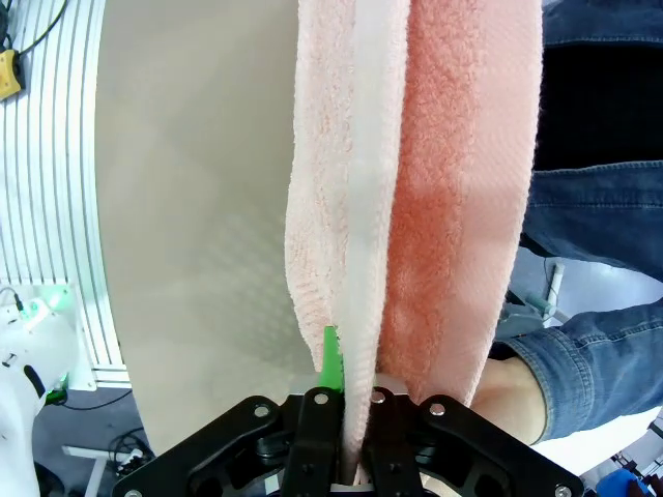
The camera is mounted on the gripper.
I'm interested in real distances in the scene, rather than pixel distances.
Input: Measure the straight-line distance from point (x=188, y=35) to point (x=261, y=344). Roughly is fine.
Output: 45 cm
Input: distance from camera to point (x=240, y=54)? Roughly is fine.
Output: 43 cm
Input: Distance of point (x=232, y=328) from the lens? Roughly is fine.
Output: 54 cm
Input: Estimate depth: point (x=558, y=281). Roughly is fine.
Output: 181 cm
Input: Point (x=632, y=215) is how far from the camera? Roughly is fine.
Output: 31 cm
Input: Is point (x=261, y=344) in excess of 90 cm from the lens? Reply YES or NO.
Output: NO
